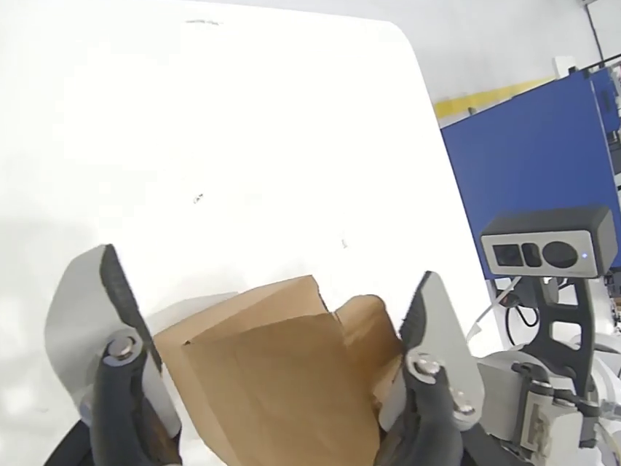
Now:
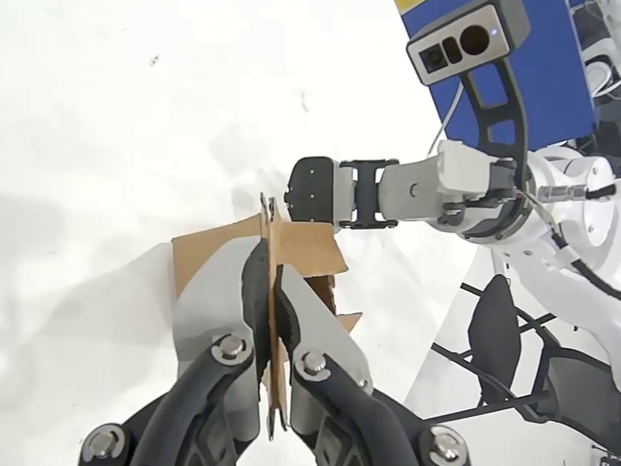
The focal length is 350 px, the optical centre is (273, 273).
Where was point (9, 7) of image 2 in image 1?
[57, 134]
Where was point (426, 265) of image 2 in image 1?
hidden
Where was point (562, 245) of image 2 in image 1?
out of view
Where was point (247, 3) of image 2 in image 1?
[300, 136]
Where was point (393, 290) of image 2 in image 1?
hidden
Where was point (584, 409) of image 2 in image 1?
out of view
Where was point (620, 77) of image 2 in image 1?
out of view
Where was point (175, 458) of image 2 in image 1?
on the gripper
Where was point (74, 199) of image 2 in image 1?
hidden
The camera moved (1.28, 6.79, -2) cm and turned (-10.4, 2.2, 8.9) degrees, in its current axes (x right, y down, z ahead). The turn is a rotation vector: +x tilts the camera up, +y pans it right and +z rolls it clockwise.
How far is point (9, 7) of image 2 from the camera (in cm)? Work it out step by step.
Same point in image 1: (57, 134)
Lens distortion: too large to triangulate
Depth by eye ≈ 19.9 cm
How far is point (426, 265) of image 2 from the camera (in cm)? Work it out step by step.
Same point in image 1: hidden, so can't triangulate
Depth by eye ≈ 50.0 cm
